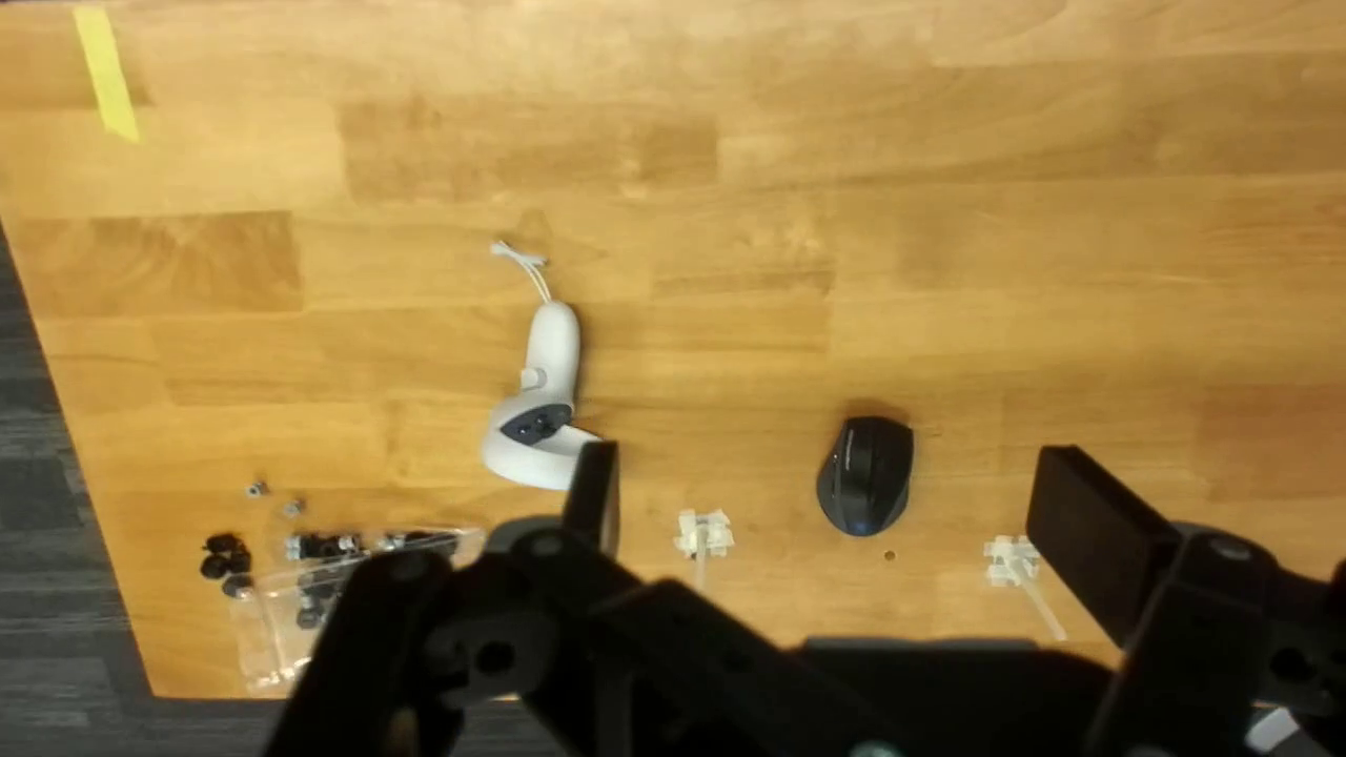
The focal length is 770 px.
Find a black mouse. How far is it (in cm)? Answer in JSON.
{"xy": [867, 469], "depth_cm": 59.3}
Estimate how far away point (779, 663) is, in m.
0.084
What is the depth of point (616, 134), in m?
0.549
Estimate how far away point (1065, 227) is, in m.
0.548
